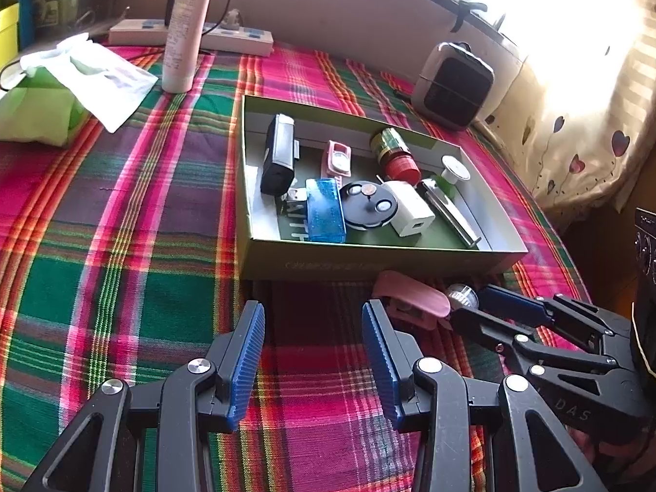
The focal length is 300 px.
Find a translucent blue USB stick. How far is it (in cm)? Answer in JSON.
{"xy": [324, 204], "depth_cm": 18.7}
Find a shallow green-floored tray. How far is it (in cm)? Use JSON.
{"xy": [275, 248], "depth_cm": 13.7}
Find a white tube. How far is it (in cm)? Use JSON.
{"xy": [181, 57], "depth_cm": 22.6}
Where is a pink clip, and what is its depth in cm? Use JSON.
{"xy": [415, 303], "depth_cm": 15.9}
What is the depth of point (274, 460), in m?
0.10
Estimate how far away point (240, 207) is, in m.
0.16
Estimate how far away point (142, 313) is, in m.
0.13
